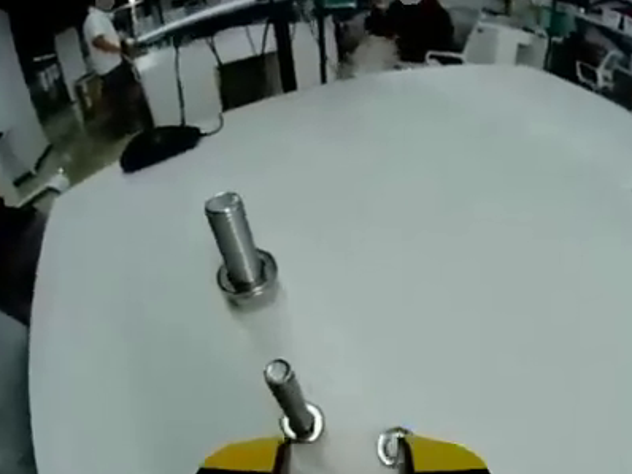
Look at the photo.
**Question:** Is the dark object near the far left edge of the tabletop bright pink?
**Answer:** No, the object near the far left edge of the tabletop is black.

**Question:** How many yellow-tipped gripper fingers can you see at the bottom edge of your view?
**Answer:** Two.

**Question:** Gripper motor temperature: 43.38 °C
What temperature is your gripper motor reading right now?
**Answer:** My gripper motor is reading 43.38 °C.

**Question:** How far into the scene is point <358, 416>, counting from the camera, in meters? Roughly is fine. Answer in JSON.
**Answer:** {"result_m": 0.14}

**Question:** Does the gap between the lens and the spot at pixel <564, 227> exceed 0.4 meters? Answer in JSON.
**Answer:** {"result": false}

**Question:** how far away is point <65, 447> from the camera in this shot
In meters, please. Roughly is fine. Answer in JSON.
**Answer:** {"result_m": 0.13}

**Question:** Compute the depth of point <596, 189> in camera coordinates. In meters, please. Roughly is fine. Answer in JSON.
**Answer:** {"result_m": 0.27}

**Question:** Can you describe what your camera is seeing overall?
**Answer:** I'm looking across a pale tabletop with metal bolts standing on it, close to my gripper. A black object with a cable sits near the far left edge. Beyond the table is a dim room with people, chairs and other furniture.

